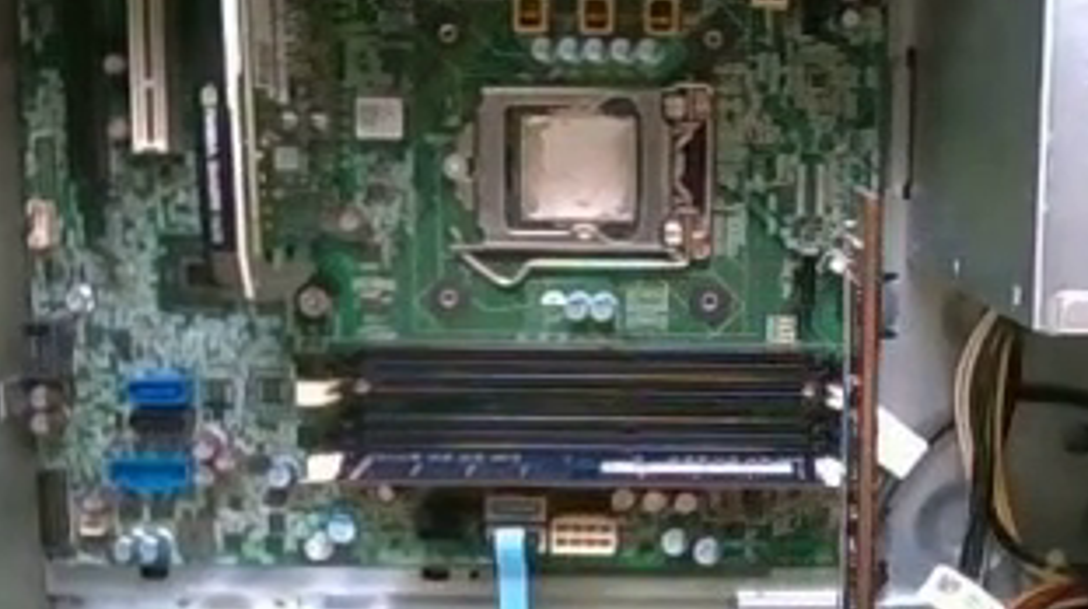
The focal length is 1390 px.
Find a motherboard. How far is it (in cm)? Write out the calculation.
Location: (453, 110)
Edges: (22, 105), (883, 105)
Size in the image = 883 − 22 = 861 px
Physical size ≈ 24.4 cm
Depth = focal length × physical size / size in the image = 1390 × 24.4 / 861 = 39.4 cm
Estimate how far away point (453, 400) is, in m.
0.399
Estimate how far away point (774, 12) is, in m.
0.394
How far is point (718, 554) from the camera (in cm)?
40.8
